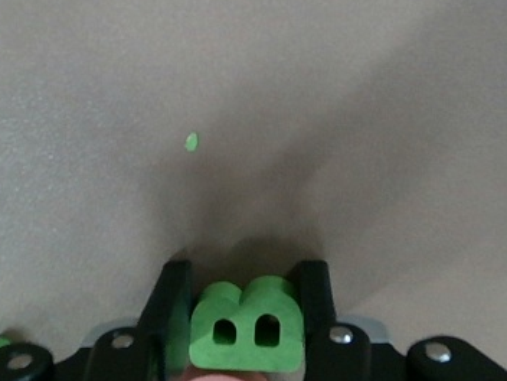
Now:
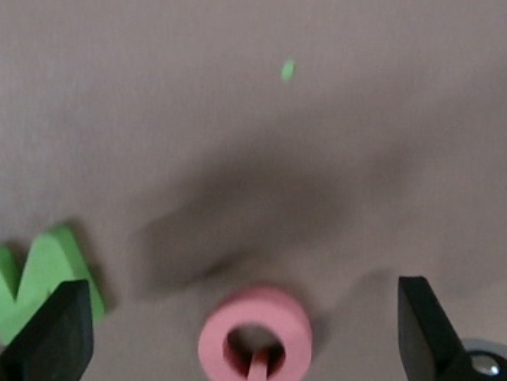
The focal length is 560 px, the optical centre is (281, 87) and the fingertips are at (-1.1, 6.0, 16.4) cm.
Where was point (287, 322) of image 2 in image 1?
out of view
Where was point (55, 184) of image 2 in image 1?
out of view
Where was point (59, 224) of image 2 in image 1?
out of view
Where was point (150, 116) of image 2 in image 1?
[64, 214]
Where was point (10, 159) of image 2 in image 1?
out of view
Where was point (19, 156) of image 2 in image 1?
out of view
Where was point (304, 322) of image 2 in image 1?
out of view
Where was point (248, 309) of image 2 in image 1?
out of view
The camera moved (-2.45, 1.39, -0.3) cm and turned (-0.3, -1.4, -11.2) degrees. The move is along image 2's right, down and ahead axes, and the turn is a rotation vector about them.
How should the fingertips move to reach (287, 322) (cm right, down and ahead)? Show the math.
Match in image 1: out of view, so can't triangulate
Depth by eye ≈ 15.7 cm
Right of the camera = (x − centre x) × depth / focal length = (287 − 281) × 15.7 / 560 = 0.2 cm
Down from the camera = (y − centre y) × depth / focal length = (322 − 87) × 15.7 / 560 = 6.6 cm
Offset = (right, down, depth) − fingertips = (0.2, 6.6, 15.7) − (-1.1, 6.0, 16.4) = (1.3, 0.6, -0.7) cm
Between the fingers? yes
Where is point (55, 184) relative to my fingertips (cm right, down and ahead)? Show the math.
Match in image 1: out of view, so can't triangulate
Depth by eye ≈ 16.4 cm
Right of the camera = (x − centre x) × depth / focal length = (55 − 281) × 16.4 / 560 = -6.6 cm
Down from the camera = (y − centre y) × depth / focal length = (184 − 87) × 16.4 / 560 = 2.8 cm
Offset = (right, down, depth) − fingertips = (-6.6, 2.8, 16.4) − (-1.1, 6.0, 16.4) = (-5.5, -3.2, 0.0) cm
Between the fingers? no
